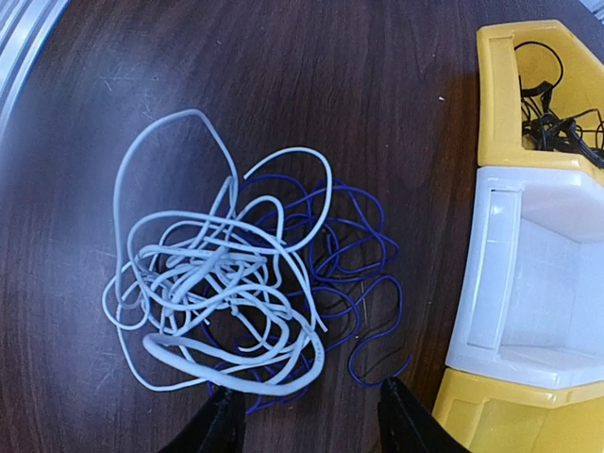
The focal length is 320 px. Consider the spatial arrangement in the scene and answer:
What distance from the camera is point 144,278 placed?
0.462 feet

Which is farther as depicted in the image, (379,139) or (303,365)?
(379,139)

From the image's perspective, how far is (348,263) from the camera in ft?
0.588

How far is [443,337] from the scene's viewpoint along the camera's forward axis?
0.189 m

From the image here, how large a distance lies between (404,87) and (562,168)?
0.381ft

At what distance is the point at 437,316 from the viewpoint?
0.621 feet

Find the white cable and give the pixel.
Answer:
(209, 284)

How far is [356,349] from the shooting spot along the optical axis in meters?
0.174

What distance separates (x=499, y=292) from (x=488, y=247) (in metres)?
0.026

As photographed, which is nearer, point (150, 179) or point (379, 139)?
point (150, 179)

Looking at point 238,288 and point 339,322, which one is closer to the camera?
point 238,288

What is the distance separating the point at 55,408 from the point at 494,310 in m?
0.267

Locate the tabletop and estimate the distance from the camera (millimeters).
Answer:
(284,94), 180 millimeters

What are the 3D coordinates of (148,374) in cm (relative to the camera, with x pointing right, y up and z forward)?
(-8.7, -8.3, 14.9)

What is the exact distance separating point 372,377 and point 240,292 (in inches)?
3.88

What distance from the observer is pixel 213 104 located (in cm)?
17.1

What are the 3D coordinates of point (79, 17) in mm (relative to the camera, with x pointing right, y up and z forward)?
(-161, 147, 154)

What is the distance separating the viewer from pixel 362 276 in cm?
18.0

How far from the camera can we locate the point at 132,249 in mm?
153
